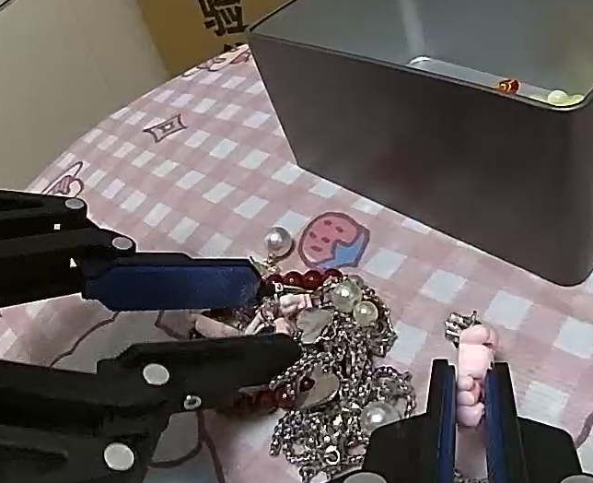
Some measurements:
[INFO] the spot at (579, 41) distance to camera: 20 centimeters.
[INFO] the pink charm keychain at (471, 365) vs the dark metal tin at (469, 180) farther: The dark metal tin.
[INFO] the spot at (494, 293) z distance from camera: 17 centimeters.
